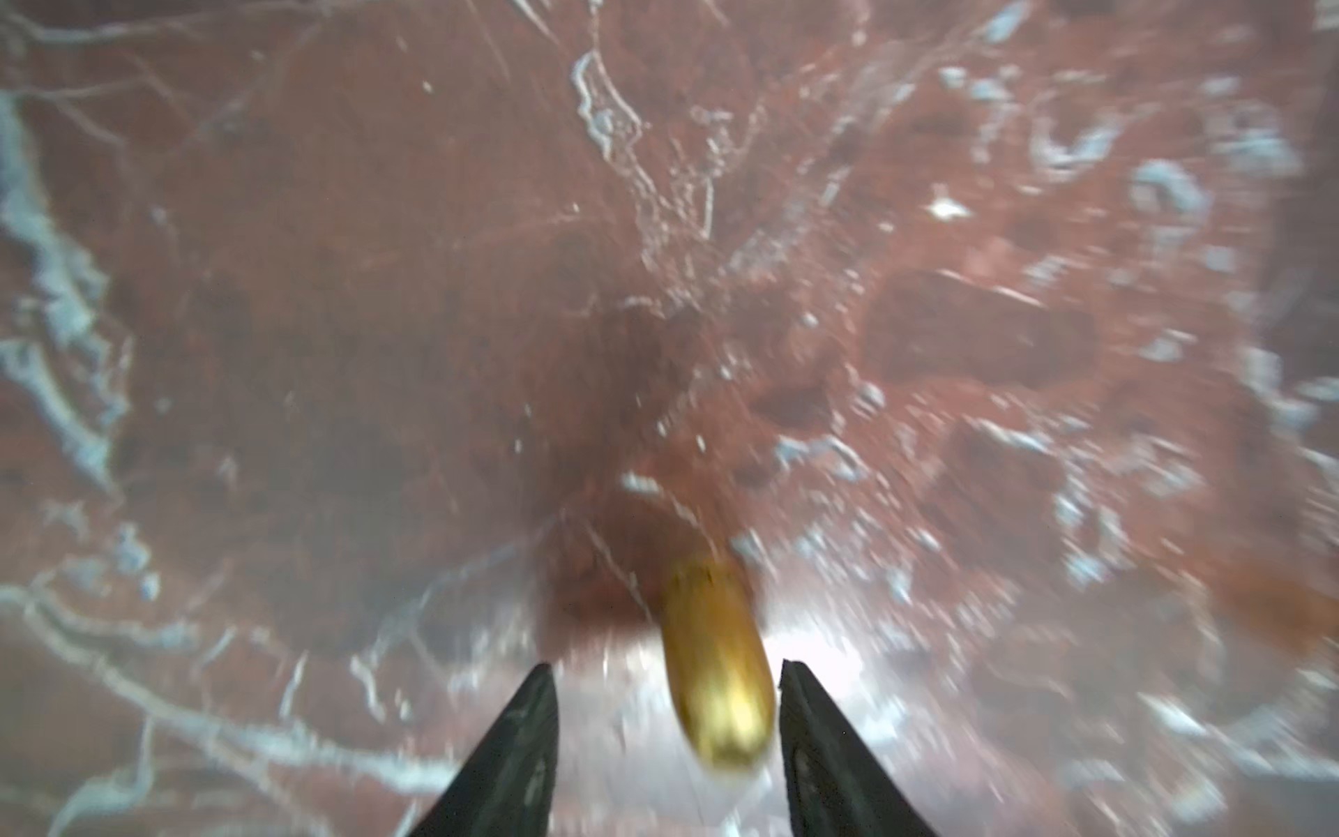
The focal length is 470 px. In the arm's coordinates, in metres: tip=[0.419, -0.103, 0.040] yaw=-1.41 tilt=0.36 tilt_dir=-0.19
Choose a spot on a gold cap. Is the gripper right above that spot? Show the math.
Gold cap: at (713, 665)
Where the gripper would land: (662, 646)
Gap right in the picture ≈ 0.005 m
Gap up in the picture ≈ 0.015 m, after correcting for the viewing angle (in raw pixels, the point is below the landing spot)
Picture right, in the arm's axes = (cos(yaw), sin(yaw)) = (cos(-1.41), sin(-1.41)) = (0.160, -0.987)
Picture up, in the arm's axes = (-sin(yaw), cos(yaw)) = (0.987, 0.160)
Move = gap right * picture right + gap up * picture up = 0.005 * (0.160, -0.987) + 0.015 * (0.987, 0.160) = (0.016, -0.003) m
New position = tip + move = (0.419, -0.103) + (0.016, -0.003) = (0.435, -0.106) m
Length of the move = sqrt(0.016^2 + (-0.003)^2) = 0.016 m
Lined up (within 0.02 m)? 0.016 < 0.02, so yes
